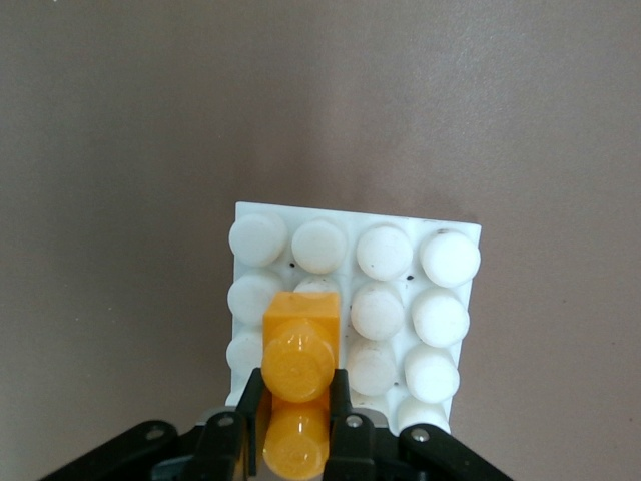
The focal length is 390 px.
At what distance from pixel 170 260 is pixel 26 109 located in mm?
114

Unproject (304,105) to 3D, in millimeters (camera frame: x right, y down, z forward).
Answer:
(-9, -70, 196)

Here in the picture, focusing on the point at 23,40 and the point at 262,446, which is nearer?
the point at 262,446

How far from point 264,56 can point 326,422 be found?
171 mm

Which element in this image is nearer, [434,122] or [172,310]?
[434,122]

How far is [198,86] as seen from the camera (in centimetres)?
20.0

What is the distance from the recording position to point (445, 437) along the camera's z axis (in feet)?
0.355

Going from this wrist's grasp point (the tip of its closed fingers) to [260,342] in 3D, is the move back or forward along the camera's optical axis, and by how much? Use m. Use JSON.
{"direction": "forward", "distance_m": 0.034}

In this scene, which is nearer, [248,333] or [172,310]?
[248,333]

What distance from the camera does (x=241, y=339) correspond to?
0.200m

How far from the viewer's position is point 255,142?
0.665ft

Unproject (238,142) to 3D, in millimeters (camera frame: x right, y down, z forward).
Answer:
(-44, -54, 203)

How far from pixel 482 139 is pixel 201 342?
0.623ft

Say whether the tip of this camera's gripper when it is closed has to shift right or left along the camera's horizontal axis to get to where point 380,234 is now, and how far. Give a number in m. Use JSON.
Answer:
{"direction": "right", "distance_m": 0.037}

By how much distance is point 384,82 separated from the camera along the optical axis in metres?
0.190

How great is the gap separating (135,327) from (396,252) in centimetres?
16.2

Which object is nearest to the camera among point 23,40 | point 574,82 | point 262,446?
point 262,446

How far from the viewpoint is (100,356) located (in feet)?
0.785

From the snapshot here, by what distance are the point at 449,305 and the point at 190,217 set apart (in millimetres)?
144

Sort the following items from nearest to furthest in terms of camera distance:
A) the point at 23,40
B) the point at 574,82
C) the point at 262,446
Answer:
1. the point at 262,446
2. the point at 574,82
3. the point at 23,40

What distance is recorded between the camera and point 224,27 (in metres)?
0.193

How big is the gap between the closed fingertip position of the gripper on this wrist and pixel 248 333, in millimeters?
50

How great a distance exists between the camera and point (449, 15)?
181mm

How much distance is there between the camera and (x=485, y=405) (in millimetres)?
219

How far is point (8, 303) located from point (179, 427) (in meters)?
0.132

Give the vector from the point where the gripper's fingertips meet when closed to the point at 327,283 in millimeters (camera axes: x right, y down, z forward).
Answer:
(12, -43, 32)

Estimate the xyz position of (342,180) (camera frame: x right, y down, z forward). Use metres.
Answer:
(0.010, -0.033, 0.202)
